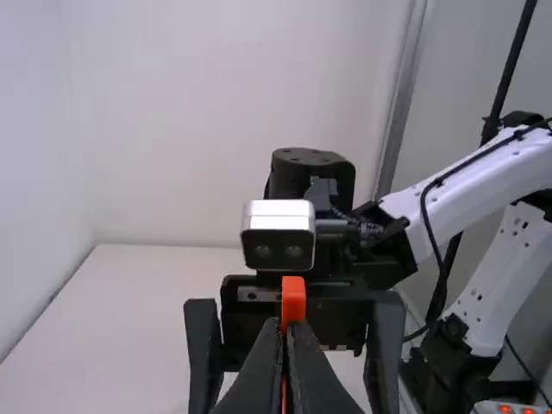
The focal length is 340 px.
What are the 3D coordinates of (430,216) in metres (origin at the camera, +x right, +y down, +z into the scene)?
(0.142, 0.006, 0.324)

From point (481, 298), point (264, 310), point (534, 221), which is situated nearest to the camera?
point (264, 310)

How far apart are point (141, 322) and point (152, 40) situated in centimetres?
61.5

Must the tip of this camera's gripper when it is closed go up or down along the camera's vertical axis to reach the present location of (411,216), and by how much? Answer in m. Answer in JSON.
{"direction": "up", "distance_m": 0.028}

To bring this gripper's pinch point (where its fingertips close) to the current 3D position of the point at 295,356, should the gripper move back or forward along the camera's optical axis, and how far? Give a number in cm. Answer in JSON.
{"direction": "back", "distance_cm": 2.6}

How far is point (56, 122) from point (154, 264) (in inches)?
15.59

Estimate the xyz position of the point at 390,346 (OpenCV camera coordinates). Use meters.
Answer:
(0.060, 0.077, 0.189)

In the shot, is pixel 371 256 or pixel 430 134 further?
pixel 430 134

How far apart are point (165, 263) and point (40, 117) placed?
0.425 m

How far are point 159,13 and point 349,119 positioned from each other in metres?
0.507

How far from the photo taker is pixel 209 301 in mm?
212

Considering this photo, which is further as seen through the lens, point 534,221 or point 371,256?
point 534,221

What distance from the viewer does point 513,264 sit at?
1.291 ft

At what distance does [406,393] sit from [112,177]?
0.819 metres

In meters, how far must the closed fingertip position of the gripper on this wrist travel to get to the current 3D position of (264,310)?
0.146

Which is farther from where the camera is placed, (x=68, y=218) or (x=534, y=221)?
(x=68, y=218)

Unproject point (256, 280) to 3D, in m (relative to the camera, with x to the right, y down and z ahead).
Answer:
(-0.019, 0.049, 0.234)

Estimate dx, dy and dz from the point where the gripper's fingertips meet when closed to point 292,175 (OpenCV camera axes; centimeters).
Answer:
(0.7, -6.2, 17.7)

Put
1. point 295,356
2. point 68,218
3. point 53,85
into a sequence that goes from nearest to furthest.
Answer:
point 295,356 → point 53,85 → point 68,218

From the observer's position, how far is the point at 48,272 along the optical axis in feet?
2.350

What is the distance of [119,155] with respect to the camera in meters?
0.849

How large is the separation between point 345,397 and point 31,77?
816 millimetres

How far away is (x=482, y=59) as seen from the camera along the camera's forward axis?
2.216ft

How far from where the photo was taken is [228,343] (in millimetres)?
238

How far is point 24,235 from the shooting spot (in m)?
0.634

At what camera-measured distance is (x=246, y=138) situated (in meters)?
0.865

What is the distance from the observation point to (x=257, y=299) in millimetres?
231
